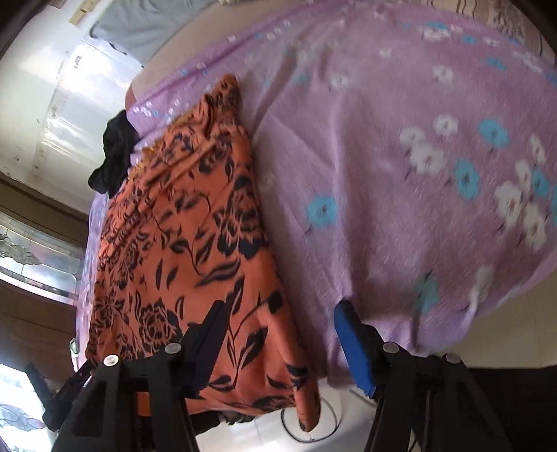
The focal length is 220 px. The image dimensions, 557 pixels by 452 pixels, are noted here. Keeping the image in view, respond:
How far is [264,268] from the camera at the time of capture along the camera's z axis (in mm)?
145

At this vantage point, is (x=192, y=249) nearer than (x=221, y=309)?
No

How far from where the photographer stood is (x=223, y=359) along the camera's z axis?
14.1 cm

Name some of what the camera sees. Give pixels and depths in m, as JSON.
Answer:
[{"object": "garment", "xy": [188, 236], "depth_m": 0.208}]

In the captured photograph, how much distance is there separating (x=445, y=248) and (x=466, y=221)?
0.81 inches

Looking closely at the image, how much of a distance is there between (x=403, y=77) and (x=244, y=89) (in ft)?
0.85

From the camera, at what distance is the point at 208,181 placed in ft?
0.72

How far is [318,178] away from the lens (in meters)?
0.16

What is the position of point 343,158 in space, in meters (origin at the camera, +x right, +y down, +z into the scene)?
(0.046, -0.049, 0.151)

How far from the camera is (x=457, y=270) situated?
87 millimetres

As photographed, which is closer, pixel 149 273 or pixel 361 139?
pixel 361 139

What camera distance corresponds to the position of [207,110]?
0.994ft

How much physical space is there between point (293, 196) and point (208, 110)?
0.24 meters

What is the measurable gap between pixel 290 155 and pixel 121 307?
0.30 meters

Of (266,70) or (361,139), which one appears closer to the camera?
(361,139)

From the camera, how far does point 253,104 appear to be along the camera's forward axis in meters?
0.27

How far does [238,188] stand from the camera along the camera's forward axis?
0.18 metres

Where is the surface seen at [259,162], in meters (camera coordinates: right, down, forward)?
(-0.017, -0.059, 0.201)
